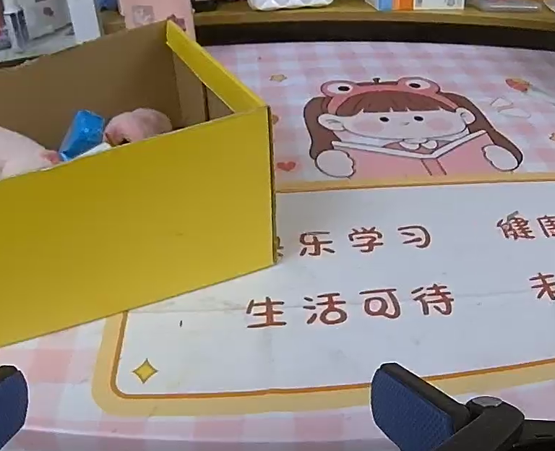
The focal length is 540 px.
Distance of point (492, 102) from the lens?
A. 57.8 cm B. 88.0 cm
A
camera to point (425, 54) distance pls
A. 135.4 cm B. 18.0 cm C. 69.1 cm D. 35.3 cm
C
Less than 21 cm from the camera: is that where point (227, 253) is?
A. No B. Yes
A
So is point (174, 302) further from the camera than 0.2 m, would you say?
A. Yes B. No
A
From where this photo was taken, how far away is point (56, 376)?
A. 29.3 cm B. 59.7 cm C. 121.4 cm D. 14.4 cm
A
